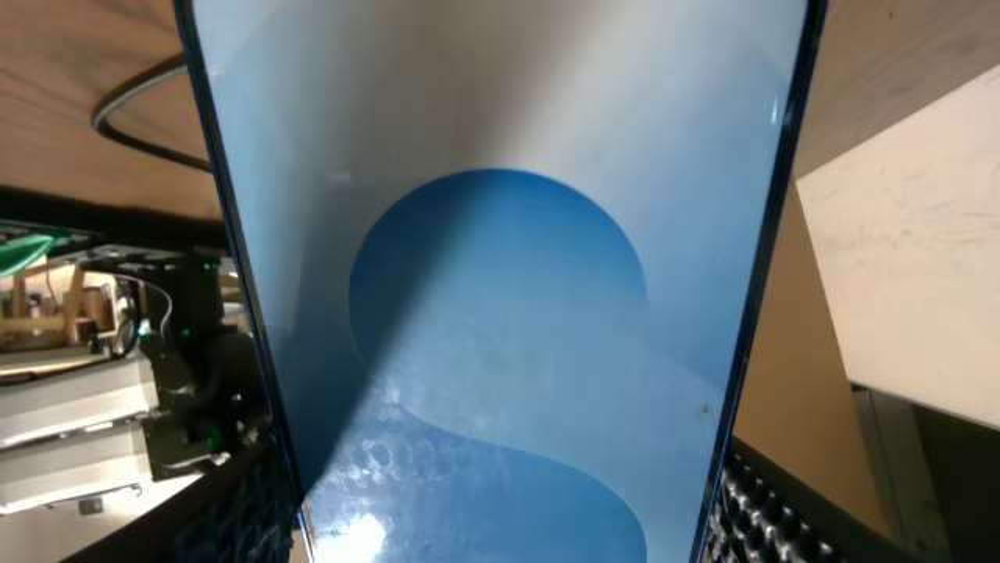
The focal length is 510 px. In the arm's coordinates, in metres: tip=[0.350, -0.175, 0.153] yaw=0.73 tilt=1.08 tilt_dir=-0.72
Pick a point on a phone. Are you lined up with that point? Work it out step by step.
Phone: at (502, 164)
Going straight down, the gripper lands at: (499, 461)
Error right in the picture ≈ 0.012 m
Error up in the picture ≈ 0.030 m
Picture right, in the arm's axes = (cos(yaw), sin(yaw)) = (cos(0.73), sin(0.73)) = (0.745, 0.667)
Picture up, in the arm's axes = (-sin(yaw), cos(yaw)) = (-0.667, 0.745)
Move = error right × picture right + error up × picture up = 0.012 × (0.745, 0.667) + 0.030 × (-0.667, 0.745) = (-0.011, 0.030) m
New position = tip + move = (0.350, -0.175) + (-0.011, 0.030) = (0.339, -0.145) m
Distance to move = √((-0.011)² + 0.030²) = 0.032 m
Lined up (within 0.02 m)? 0.032 ≥ 0.02, so no
